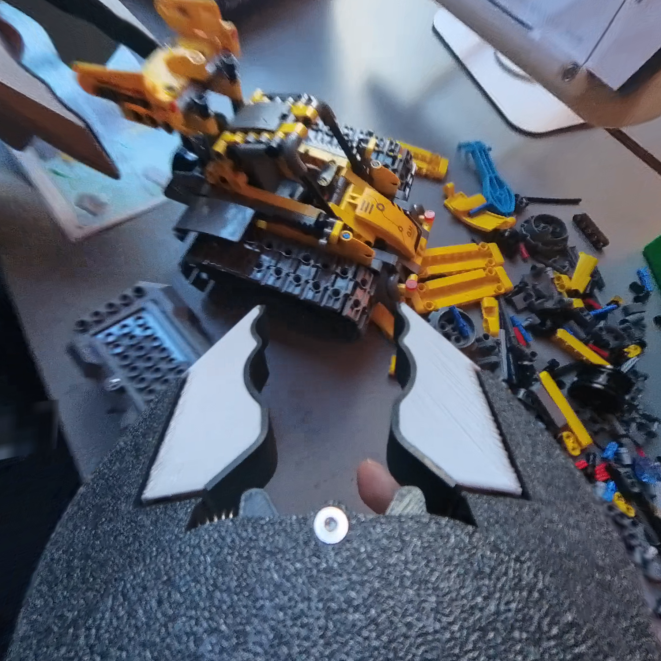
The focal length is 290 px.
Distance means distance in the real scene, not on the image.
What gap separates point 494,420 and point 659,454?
23.8 cm

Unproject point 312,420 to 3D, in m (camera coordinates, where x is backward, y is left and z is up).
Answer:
(-0.194, 0.012, -0.060)

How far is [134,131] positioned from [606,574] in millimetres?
381

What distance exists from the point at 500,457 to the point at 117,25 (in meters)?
0.305

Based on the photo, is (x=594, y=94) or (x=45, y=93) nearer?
(x=45, y=93)

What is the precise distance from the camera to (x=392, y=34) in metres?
0.374

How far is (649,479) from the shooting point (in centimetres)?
19.3

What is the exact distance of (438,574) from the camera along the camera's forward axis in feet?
0.146

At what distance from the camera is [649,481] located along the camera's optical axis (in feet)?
0.637

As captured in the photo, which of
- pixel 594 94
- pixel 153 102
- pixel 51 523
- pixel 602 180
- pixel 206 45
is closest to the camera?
pixel 153 102

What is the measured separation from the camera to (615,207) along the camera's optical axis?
11.76 inches

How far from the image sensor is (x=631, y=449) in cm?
20.0

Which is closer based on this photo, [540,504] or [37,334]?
[540,504]

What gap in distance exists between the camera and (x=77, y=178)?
24.5 cm

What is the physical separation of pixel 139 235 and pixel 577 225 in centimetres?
39.0

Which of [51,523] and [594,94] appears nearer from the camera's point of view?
[51,523]

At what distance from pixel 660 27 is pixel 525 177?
11.4 cm

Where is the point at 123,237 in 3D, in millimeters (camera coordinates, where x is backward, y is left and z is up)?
(-230, 159, 71)

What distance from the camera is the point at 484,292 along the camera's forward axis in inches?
9.31

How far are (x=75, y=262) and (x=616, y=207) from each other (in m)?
0.489

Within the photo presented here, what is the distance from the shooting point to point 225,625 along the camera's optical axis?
4.0 cm

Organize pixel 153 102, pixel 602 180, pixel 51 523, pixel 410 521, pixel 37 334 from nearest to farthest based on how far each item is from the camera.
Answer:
pixel 410 521
pixel 153 102
pixel 37 334
pixel 51 523
pixel 602 180

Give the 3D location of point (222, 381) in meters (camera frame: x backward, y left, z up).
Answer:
(-0.088, 0.032, -0.016)
